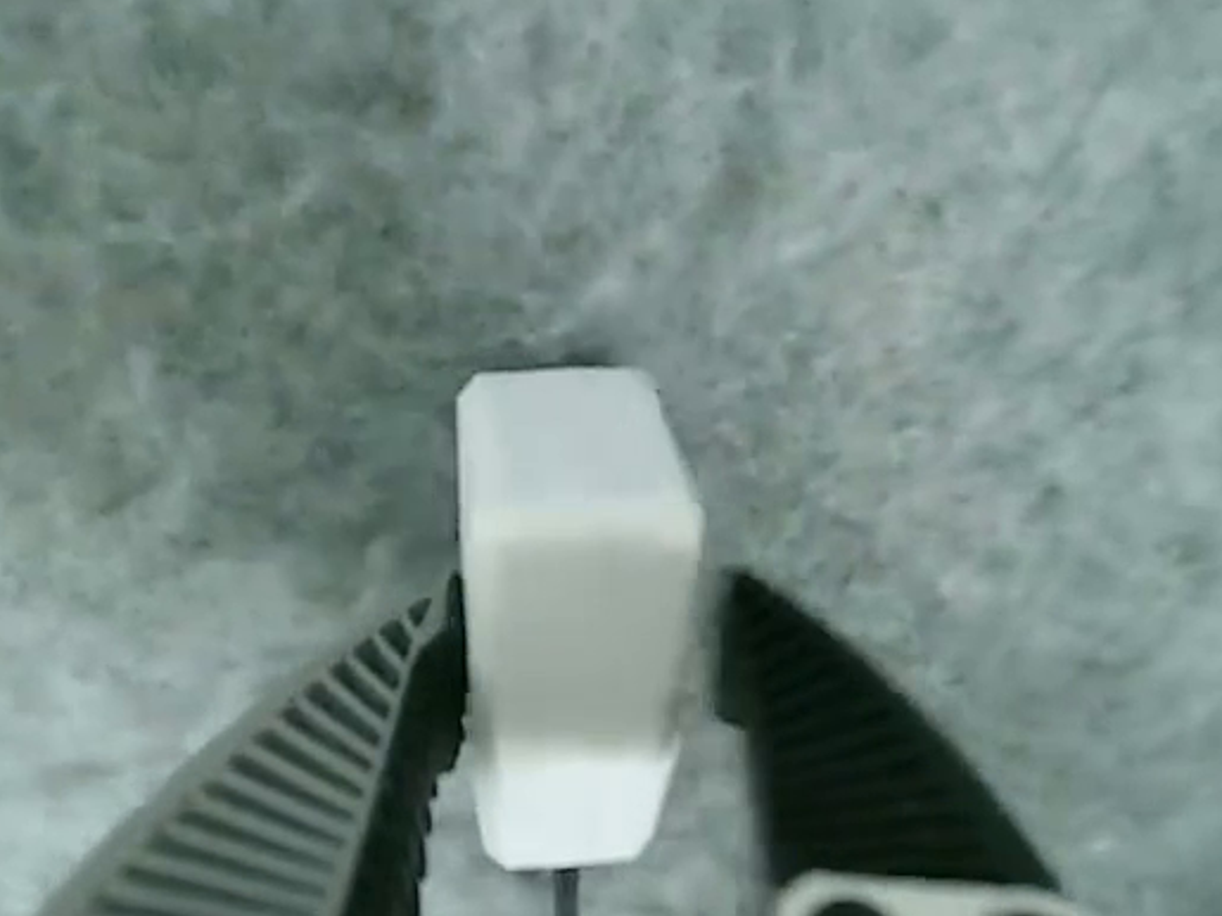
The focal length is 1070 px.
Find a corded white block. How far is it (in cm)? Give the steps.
Pixel: (575, 492)
Edges: (465, 621), (690, 615)
Size in the image = sqrt((690 - 465)**2 + (621 - 615)**2) = 225 px
Physical size ~ 2.2 cm
Distance from the camera = focal length * physical size / size in the image = 1070 * 2.2 / 225 = 10.5 cm
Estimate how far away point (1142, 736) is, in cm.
16.2
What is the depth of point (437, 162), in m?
0.104
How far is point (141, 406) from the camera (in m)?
0.115
